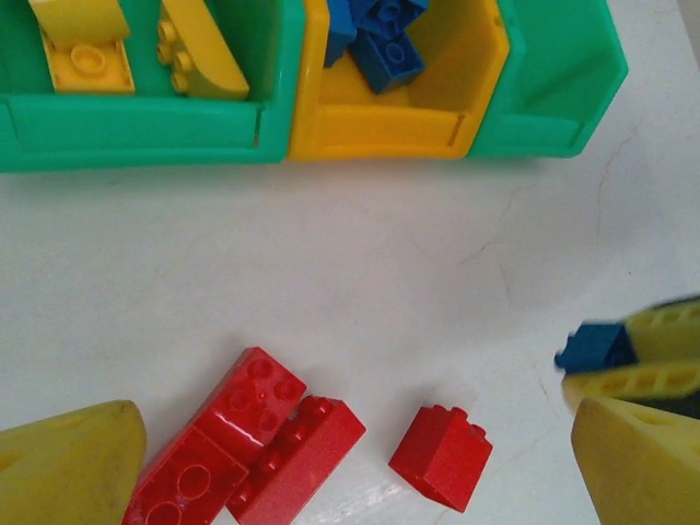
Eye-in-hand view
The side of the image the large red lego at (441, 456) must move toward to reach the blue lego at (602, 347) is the right.
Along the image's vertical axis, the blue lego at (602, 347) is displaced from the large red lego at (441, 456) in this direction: up.
